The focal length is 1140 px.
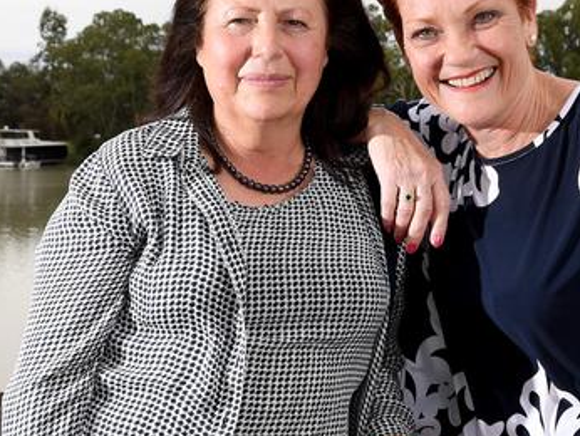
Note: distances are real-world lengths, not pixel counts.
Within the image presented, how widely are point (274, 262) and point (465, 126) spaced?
449 millimetres

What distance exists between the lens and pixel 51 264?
1.69 meters

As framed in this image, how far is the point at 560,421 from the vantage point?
181cm

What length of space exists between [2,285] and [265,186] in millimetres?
21217

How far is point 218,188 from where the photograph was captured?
5.80 feet

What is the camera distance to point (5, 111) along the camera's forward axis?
77.9m

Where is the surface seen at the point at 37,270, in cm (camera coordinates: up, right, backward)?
(-8, -38, -173)

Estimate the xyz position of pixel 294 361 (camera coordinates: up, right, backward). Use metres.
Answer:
(-0.22, 0.01, -1.72)

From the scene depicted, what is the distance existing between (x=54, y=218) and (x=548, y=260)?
2.51ft

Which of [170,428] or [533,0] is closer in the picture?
[170,428]

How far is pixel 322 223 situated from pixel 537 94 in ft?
1.37

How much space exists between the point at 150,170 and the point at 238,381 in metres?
0.35

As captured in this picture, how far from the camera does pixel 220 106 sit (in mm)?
1831

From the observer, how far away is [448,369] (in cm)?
203

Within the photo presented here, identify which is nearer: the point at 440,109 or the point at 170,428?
the point at 170,428

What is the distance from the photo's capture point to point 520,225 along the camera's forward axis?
182cm

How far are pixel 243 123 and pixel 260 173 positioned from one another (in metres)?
0.09

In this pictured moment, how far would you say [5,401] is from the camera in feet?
5.56

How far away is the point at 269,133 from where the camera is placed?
181 cm

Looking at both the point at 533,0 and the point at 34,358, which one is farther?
the point at 533,0

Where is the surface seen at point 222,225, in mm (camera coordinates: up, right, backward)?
(-12, -102, -1732)
